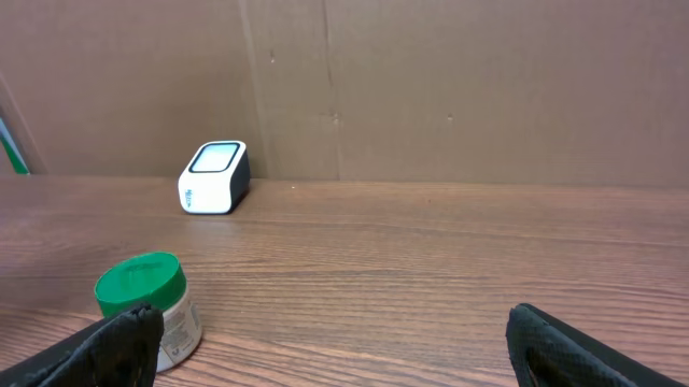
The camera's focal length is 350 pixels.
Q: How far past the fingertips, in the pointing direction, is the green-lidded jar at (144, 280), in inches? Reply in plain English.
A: The axial distance from the jaws to the green-lidded jar at (144, 280) is 6.2in.
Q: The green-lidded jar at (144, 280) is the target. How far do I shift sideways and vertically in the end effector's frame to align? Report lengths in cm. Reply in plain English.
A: The sideways and vertical offset from the gripper's axis to the green-lidded jar at (144, 280) is 16.3cm left and 11.4cm down.
